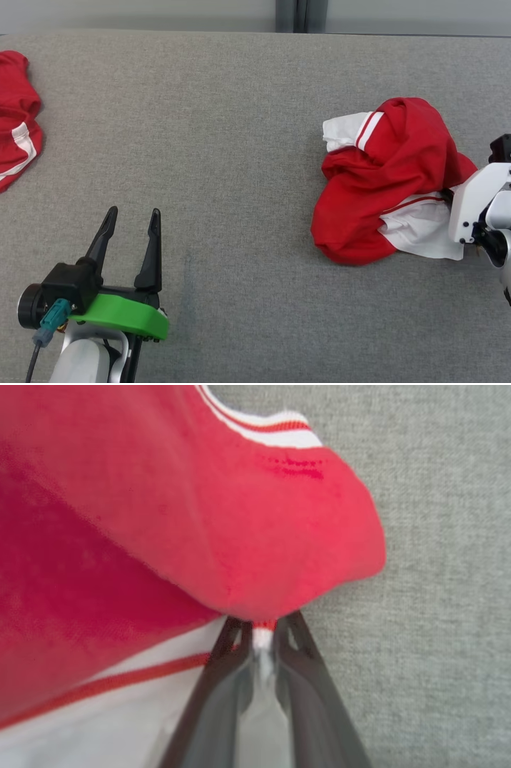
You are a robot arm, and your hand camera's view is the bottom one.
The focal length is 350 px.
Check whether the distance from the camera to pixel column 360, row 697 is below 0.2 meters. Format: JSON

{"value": true}

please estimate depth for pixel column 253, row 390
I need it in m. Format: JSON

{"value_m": 0.116}

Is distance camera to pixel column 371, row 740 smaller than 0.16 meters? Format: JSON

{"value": true}

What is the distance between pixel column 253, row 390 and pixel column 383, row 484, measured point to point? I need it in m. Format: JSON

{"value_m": 0.053}

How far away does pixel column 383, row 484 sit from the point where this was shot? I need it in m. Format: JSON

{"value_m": 0.105}

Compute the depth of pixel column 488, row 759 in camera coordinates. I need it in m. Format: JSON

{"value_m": 0.089}

